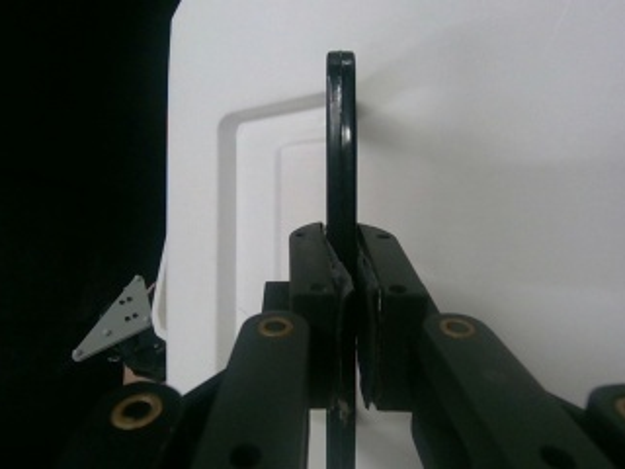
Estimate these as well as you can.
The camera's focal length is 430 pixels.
So how far away from us is pixel [94, 63] in this picture?
A: 2037 millimeters
B: 1042 millimeters
B
How far away does pixel [149, 139] sit from the point where this was shot?
A: 749 millimeters
B: 1179 millimeters
B
What's the distance between pixel [94, 63] and pixel [149, 30]?
A: 175 millimeters
B: 285 millimeters
A
camera to pixel [124, 280] distance pls
A: 2254 millimeters
B: 1193 millimeters
C: 631 millimeters
B
depth of pixel [88, 282]
A: 692 millimeters
B: 1128 millimeters
B
